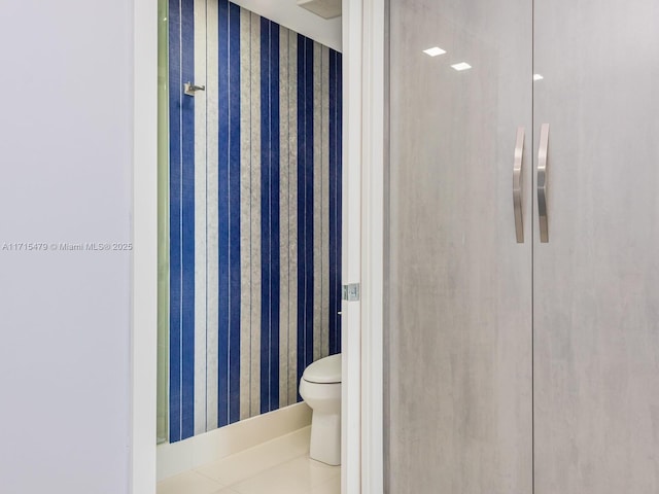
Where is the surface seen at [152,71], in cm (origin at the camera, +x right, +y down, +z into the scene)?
(-43, -43, 125)

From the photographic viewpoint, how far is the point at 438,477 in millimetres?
1760

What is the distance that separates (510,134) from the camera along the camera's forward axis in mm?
1596

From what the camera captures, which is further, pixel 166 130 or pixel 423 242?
pixel 423 242

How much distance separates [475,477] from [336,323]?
5.52ft

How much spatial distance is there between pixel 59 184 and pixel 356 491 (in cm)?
141

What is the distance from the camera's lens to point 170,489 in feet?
7.41

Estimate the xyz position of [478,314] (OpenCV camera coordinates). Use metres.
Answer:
(0.49, 0.22, 1.67)

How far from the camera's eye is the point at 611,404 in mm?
1429

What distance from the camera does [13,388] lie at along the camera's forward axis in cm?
105

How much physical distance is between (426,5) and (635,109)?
31.0 inches

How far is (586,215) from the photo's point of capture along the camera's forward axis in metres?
1.47

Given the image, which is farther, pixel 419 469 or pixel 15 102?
pixel 419 469

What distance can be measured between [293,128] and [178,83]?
755 millimetres

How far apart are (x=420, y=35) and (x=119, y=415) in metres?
1.52

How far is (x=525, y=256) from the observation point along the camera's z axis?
1574 millimetres

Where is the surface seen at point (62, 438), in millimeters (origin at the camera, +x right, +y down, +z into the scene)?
(-588, 423, 1121)

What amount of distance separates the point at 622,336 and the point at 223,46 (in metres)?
2.18

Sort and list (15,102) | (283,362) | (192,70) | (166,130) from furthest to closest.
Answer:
1. (283,362)
2. (192,70)
3. (166,130)
4. (15,102)

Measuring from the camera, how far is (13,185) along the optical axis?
3.44ft

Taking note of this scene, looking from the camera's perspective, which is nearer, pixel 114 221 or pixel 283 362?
pixel 114 221

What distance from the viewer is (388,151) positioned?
187 centimetres

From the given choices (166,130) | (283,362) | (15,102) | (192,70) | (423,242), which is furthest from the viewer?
(283,362)
